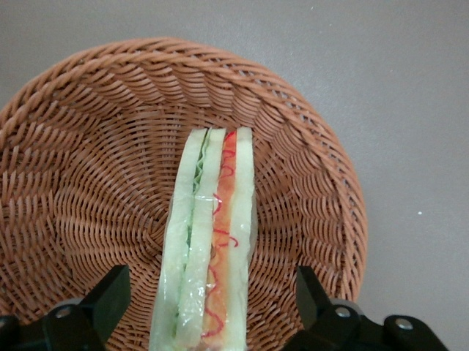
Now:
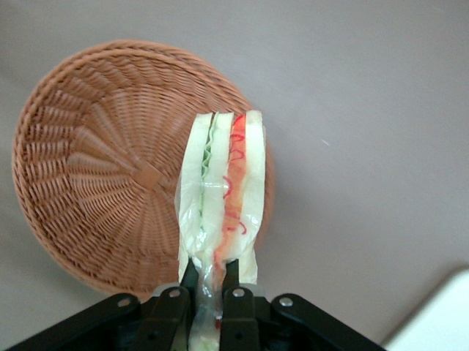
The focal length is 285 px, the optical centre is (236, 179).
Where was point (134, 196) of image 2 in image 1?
[147, 257]
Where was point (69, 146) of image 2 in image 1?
[60, 177]
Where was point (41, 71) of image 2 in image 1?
[31, 64]
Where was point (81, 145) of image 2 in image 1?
[78, 178]
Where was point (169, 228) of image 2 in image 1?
hidden
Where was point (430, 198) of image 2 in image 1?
out of view
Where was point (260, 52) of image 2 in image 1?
[353, 79]
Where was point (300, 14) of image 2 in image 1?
[420, 34]
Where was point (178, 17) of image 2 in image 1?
[244, 13]
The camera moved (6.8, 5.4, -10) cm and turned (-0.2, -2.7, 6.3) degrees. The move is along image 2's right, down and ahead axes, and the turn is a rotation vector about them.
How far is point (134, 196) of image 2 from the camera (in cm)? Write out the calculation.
In image 1: (147, 257)
Lens distortion: small
With the camera's turn undone = (147, 257) rotated by (0.2, 2.7, -6.3) degrees = (170, 263)
Disparity in y = 263 - 196 = 67 px
Pixels from centre = 263 - 179 = 84 px
Depth = (focal length * move down - pixels from centre * move ahead) / disparity = (285 * 5.4 - 84 * (-10)) / 67 = (1539 - (-840)) / 67 = 2379 / 67 = 35.5 cm
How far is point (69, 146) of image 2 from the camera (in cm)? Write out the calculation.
In image 1: (60, 177)
Lens distortion: small
With the camera's turn undone = (60, 177) rotated by (0.2, 2.7, -6.3) degrees = (79, 194)
Disparity in y = 194 - 146 = 48 px
Pixels from centre = 194 - 179 = 15 px
Depth = (focal length * move down - pixels from centre * move ahead) / disparity = (285 * 5.4 - 15 * (-10)) / 48 = (1539 - (-150)) / 48 = 1689 / 48 = 35.2 cm
